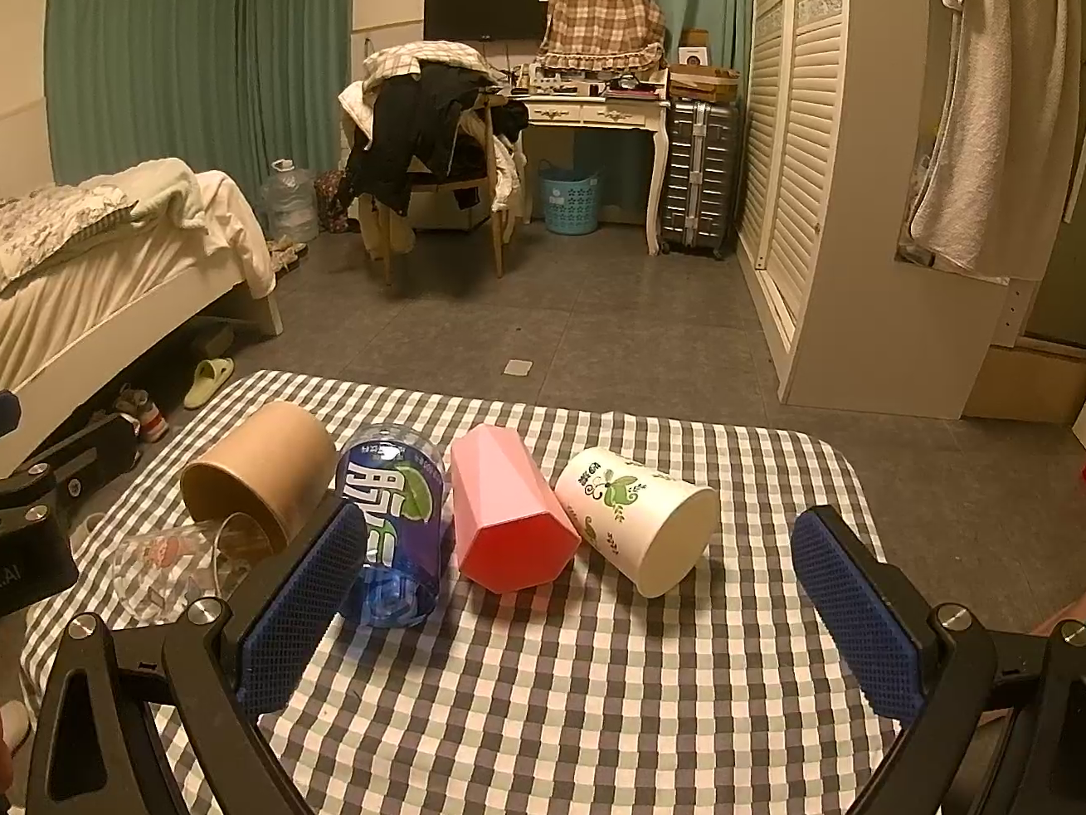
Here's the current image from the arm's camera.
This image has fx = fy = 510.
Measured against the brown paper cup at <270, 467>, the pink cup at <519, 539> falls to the right in the image.
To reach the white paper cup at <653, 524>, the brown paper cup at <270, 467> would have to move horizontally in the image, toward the right.
